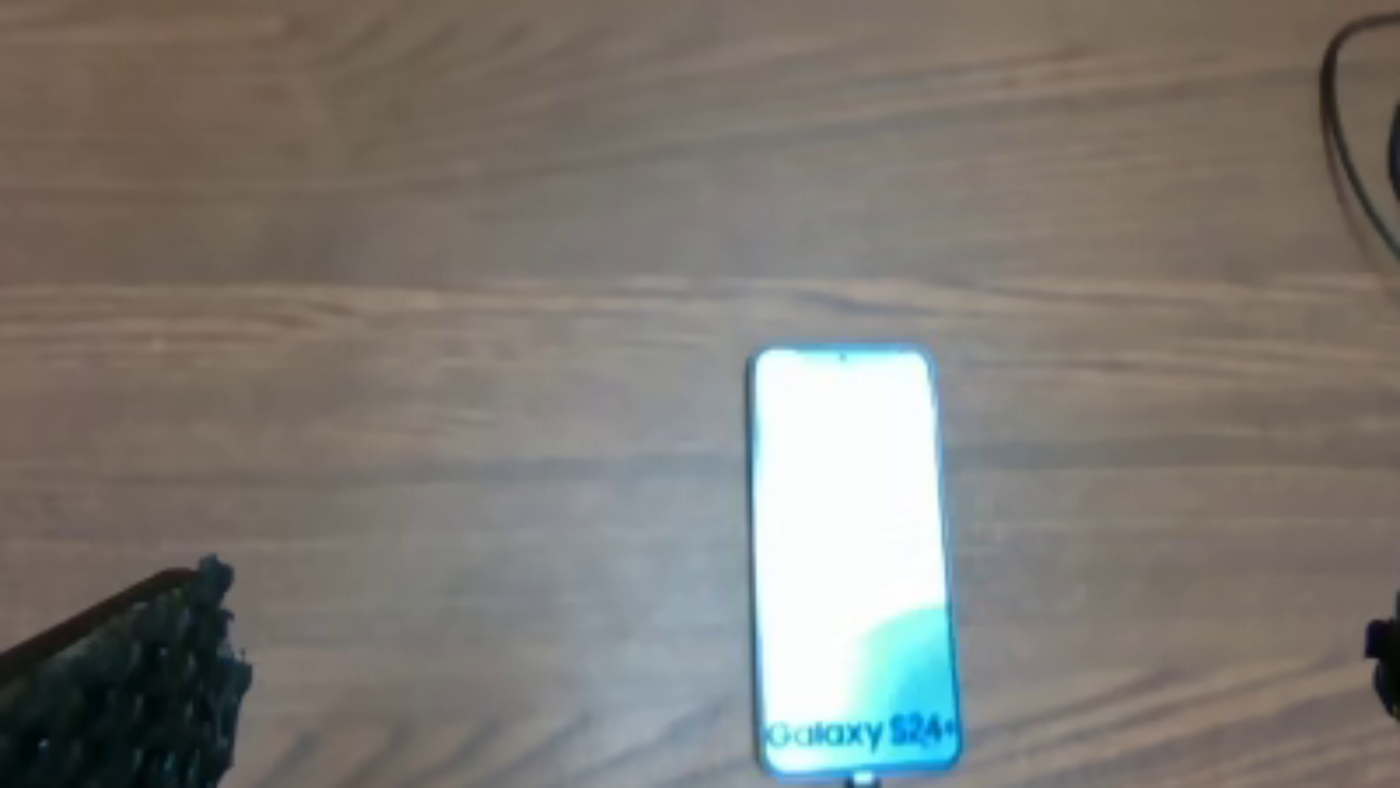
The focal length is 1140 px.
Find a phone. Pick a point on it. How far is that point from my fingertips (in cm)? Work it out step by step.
Where the fingertips would meet: at (768, 635), depth ≈ 9.5 cm
Phone: at (859, 684), depth ≈ 41.8 cm
Forward = object depth - fingertip depth = 41.8 - 9.5 = 32.3 cm
Right of the fingertips ≈ 3.0 cm
Down from the fingertips ≈ 13.2 cm
Distance = √(forward² + right² + down²) = √(32.3² + 3.0² + 13.2²) = 35.0 cm
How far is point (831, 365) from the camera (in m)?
0.461
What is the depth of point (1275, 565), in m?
0.473
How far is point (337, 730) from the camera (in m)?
0.389
